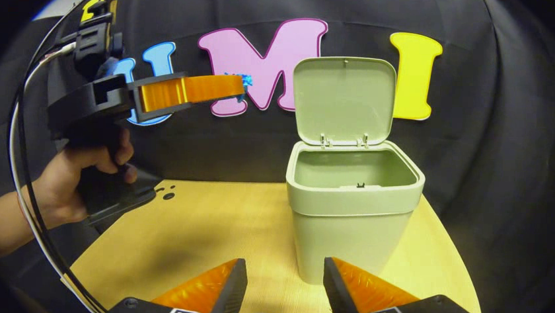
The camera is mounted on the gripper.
(1) So how far away from us is the bare wooden desktop at pixel (x=217, y=238) in this picture? No need to be exact.
Solution: Roughly 53 cm.
(2) So how far away from us is the surface at (x=183, y=149) in this picture? No need to be exact.
Solution: Roughly 72 cm.
(3) How much more distant from the viewpoint is the surface at (x=449, y=143) than the surface at (x=260, y=271)? No need to be exact.
Solution: Roughly 11 cm.
(4) Please give distance of the bare wooden desktop at pixel (x=217, y=238) from the surface at (x=335, y=83). No need to be exact.
Solution: Roughly 51 cm.
(5) I want to know how far the surface at (x=308, y=105) is from the camera. No need to be exact.
Solution: Roughly 38 cm.
(6) Which is farther from the spot the photo was taken from, the surface at (x=335, y=83) or the surface at (x=331, y=138)?
Solution: The surface at (x=331, y=138).
(7) Straight-line distance, the surface at (x=183, y=149) to the surface at (x=449, y=143)? No need to be exact.
Solution: Roughly 92 cm.
